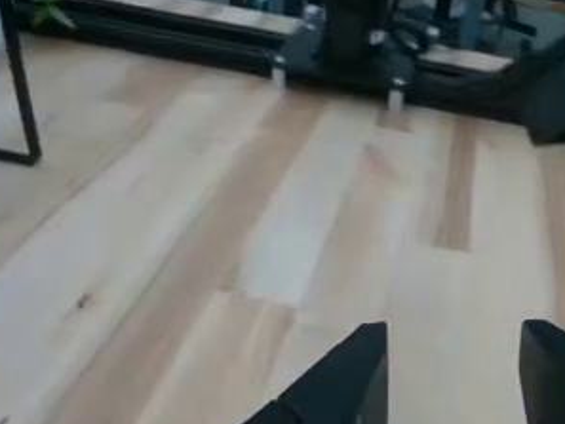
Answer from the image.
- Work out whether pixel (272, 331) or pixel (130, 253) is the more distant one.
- Pixel (130, 253) is the more distant one.
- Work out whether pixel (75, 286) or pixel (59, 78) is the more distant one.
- Pixel (59, 78) is the more distant one.
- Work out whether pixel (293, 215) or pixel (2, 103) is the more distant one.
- Pixel (2, 103) is the more distant one.
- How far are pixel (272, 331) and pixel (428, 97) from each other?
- Around 33.0 centimetres, point to point.
